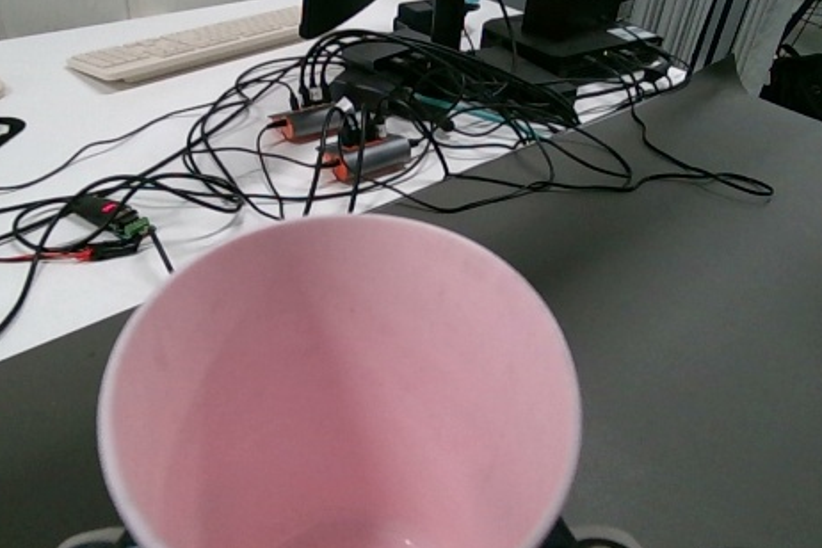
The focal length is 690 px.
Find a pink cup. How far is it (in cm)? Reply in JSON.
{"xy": [340, 422], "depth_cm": 16.2}
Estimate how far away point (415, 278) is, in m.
0.134
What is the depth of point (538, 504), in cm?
11.4
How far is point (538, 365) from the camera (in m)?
0.116
